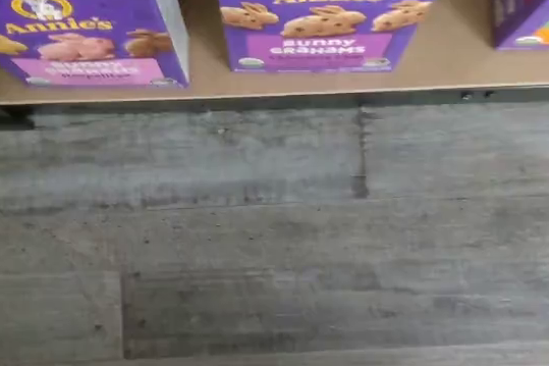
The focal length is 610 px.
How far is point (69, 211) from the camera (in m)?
0.601
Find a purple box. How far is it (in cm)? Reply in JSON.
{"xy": [340, 30], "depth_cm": 43.6}
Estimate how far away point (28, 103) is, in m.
0.539
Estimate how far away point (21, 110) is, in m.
0.583
